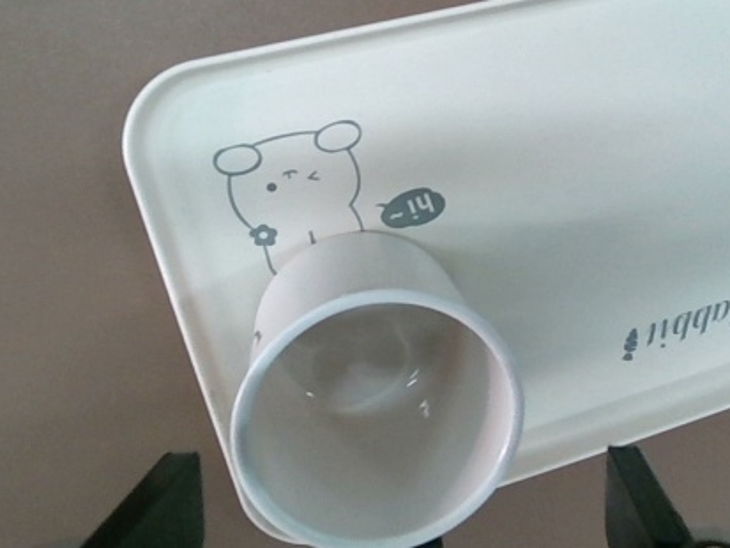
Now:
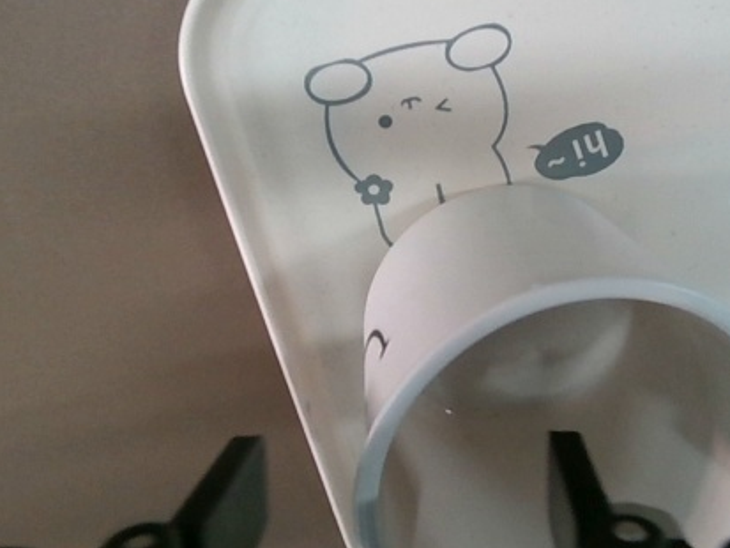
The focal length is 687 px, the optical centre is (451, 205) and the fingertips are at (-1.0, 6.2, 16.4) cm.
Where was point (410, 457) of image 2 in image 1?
[278, 420]
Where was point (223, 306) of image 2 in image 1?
[151, 320]
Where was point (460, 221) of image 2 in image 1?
[318, 255]
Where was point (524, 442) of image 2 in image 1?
[367, 419]
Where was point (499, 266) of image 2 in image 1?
[332, 282]
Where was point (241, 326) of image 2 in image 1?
[164, 334]
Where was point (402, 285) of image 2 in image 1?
[274, 299]
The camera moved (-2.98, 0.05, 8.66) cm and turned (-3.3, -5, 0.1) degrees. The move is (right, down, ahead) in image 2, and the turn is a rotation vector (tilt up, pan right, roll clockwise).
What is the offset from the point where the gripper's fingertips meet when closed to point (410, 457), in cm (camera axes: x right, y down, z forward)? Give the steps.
Match in image 1: (278, 420)
Lens distortion: small
With the camera's turn undone = (278, 420) rotated by (3.3, 5, -0.1) degrees = (343, 374)
Disparity in y = 374 - 457 = -83 px
Pixels from centre = 374 - 205 = 169 px
Depth = (focal length × move down - pixels from centre × move ahead) / disparity = (687 × 0.05 - 169 × 8.66) / (-83) = (34.35 - 1463.54) / (-83) = -1429.19 / (-83) = 17.2 cm
Right of the camera = (x - centre x) × depth / focal length = (410 - 451) × 17.2 / 687 = -1.0 cm
Down from the camera = (y - centre y) × depth / focal length = (457 - 205) × 17.2 / 687 = 6.3 cm
From the fingertips = (right, down, depth) - fingertips = (-1.0, 6.3, 17.2) - (-1.0, 6.2, 16.4) = (0.0, 0.1, 0.8) cm
Is that point where the fingertips would close? maybe
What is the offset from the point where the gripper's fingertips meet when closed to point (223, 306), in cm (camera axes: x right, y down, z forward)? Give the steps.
Match in image 1: (151, 320)
Lens distortion: small
With the camera's turn undone = (151, 320) rotated by (3.3, 5, -0.1) degrees = (222, 277)
Disparity in y = 277 - 306 = -29 px
Pixels from centre = 277 - 205 = 72 px
Depth = (focal length × move down - pixels from centre × move ahead) / disparity = (687 × 0.05 - 72 × 8.66) / (-29) = (34.35 - 623.52) / (-29) = -589.17 / (-29) = 20.3 cm
Right of the camera = (x - centre x) × depth / focal length = (223 - 451) × 20.3 / 687 = -6.7 cm
Down from the camera = (y - centre y) × depth / focal length = (306 - 205) × 20.3 / 687 = 3.0 cm
From the fingertips = (right, down, depth) - fingertips = (-6.7, 3.0, 20.3) - (-1.0, 6.2, 16.4) = (-5.7, -3.2, 3.9) cm
Is that point where the fingertips would close? no
